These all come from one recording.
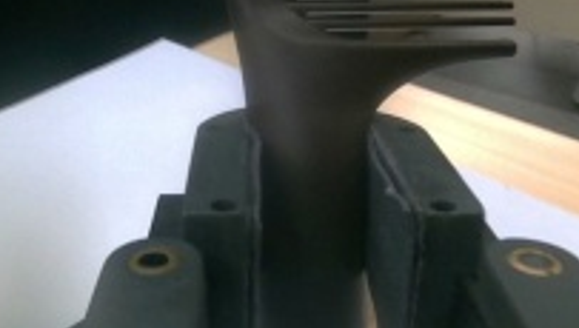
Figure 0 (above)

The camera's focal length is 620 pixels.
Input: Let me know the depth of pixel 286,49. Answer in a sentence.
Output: I'd estimate 3.4 inches.
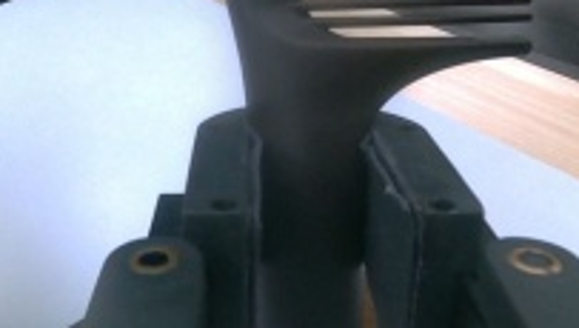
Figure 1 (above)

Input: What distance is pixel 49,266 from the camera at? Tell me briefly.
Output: About 9.7 inches from the camera.
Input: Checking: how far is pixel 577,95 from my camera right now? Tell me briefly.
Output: About 13.7 inches.
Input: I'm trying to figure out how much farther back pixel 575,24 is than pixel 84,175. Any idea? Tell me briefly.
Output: About 57.2 inches further away.
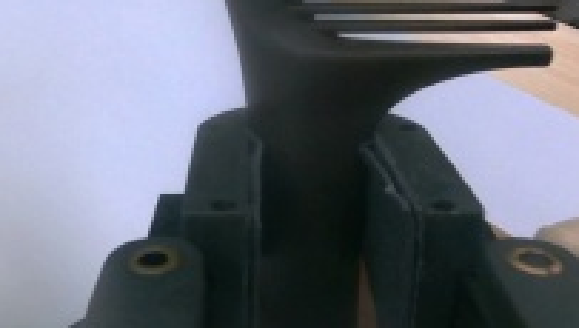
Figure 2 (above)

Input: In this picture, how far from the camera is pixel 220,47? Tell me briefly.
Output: Somewhere near 12.1 inches.
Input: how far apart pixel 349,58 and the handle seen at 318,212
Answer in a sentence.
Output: It comes to 1.0 inches.
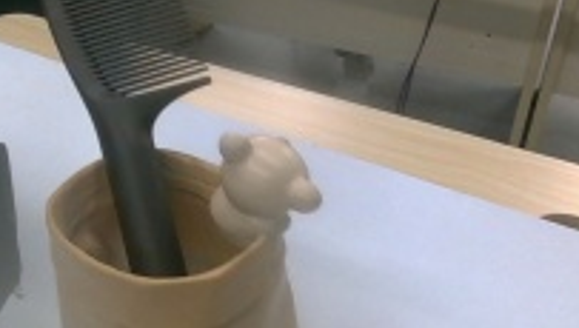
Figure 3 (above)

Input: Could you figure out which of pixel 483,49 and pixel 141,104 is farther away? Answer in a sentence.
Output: I'd go with pixel 483,49.
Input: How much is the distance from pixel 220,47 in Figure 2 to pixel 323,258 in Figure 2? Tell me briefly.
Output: 9.0 inches or so.
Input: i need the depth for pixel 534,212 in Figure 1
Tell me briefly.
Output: About 10.0 inches from the camera.
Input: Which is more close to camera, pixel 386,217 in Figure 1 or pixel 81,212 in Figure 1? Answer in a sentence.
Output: It's pixel 386,217 in Figure 1.
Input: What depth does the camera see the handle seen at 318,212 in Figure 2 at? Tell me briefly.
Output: Approximately 3.6 inches.
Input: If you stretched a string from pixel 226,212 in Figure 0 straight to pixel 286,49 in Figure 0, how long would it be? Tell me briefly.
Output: About 1.0 inches, straight-line.
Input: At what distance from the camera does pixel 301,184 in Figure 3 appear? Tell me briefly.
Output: About 7.2 inches.
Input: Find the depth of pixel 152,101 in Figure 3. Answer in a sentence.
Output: It's about 8.5 inches away.
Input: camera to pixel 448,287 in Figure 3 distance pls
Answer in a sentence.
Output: The camera is 11.3 inches from pixel 448,287 in Figure 3.
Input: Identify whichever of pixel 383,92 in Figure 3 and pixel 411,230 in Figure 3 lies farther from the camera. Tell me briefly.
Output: Probably pixel 383,92 in Figure 3.
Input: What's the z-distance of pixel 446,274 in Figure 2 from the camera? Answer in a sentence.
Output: Its depth is about 3.0 inches.
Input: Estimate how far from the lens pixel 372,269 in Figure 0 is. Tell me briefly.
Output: Somewhere near 3.6 inches.
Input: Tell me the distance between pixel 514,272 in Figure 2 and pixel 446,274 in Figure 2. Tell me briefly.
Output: 0.4 inches or so.
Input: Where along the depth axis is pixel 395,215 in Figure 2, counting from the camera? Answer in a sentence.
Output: It's about 3.2 inches away.
